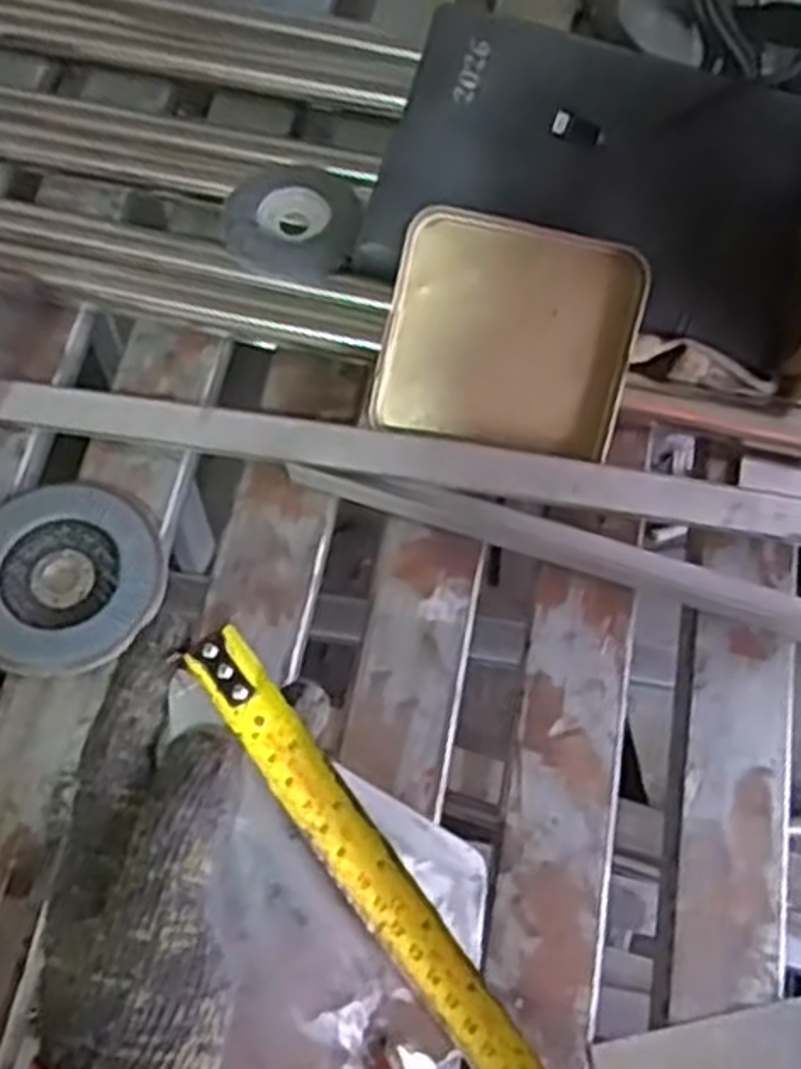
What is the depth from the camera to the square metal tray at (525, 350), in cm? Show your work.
Edge pixels: (389, 310), (628, 364)
Actual size across the view ~ 12.0 cm
Size in pixels = sqrt((628 - 389)**2 + (364 - 310)**2) = 245 px
Focal length ~ 1070 px
Distance from the camera = focal length * actual size / size in pixels = 1070 * 12.0 / 245 = 52.4 cm
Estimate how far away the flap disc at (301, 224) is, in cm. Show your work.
Edge pixels: (222, 224), (361, 224)
Actual size across the view ~ 7.2 cm
Size in pixels = 361 - 222 = 139 px
Distance from the camera = focal length * actual size / size in pixels = 1070 * 7.2 / 139 = 55.4 cm
